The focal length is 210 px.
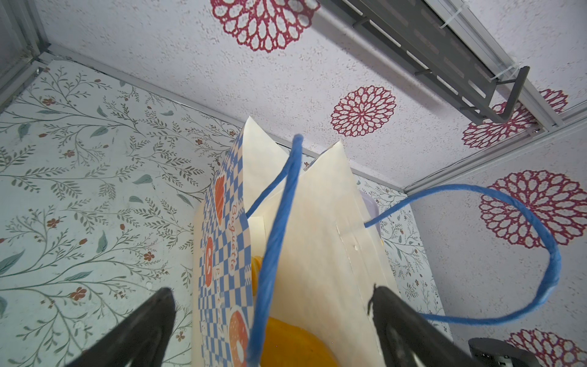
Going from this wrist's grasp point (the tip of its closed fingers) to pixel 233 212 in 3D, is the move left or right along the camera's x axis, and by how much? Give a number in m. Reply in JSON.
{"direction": "left", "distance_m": 0.035}

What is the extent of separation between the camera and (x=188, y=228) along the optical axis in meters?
0.385

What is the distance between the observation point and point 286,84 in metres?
0.499

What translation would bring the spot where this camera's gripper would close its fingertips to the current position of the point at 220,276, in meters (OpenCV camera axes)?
(-0.049, 0.028, 0.089)

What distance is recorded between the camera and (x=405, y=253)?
66.8 centimetres

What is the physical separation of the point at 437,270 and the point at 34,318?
3.318 ft

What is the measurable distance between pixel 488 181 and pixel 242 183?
862 mm

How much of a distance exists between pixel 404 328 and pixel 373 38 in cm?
37.9

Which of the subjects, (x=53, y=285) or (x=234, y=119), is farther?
(x=234, y=119)

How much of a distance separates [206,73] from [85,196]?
1.080ft

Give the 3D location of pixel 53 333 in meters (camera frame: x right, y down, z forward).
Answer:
(-0.280, 0.180, 0.257)

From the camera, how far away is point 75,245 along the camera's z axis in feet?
0.992

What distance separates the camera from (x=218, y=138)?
1.658 feet

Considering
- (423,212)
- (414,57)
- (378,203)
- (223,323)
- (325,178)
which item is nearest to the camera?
(223,323)

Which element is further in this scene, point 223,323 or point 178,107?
point 178,107

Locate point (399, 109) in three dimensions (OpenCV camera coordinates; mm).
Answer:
(333, -184, 553)

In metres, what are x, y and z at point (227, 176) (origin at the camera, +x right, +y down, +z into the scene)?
(-0.049, -0.005, 0.205)

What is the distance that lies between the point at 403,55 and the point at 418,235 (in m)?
0.639

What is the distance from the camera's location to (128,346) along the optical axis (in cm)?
6.5

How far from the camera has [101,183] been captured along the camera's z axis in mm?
350

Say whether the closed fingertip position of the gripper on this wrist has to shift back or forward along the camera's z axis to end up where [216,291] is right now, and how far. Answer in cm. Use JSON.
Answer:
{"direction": "forward", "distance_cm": 9.7}

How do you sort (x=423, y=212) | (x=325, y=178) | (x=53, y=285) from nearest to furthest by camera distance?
1. (x=325, y=178)
2. (x=53, y=285)
3. (x=423, y=212)

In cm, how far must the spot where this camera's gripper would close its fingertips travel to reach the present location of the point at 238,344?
7.8

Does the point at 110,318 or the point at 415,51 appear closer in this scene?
the point at 110,318

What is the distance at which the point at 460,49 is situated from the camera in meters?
0.379

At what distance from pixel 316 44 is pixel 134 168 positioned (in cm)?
42.8

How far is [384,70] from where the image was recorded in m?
0.469
